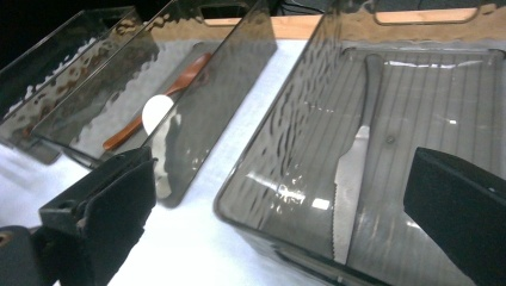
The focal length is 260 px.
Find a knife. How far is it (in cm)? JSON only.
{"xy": [352, 160], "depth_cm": 22.0}
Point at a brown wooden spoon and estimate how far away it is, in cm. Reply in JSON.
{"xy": [119, 137], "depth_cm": 32.0}
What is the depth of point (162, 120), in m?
0.208
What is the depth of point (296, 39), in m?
0.354
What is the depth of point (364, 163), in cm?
21.6
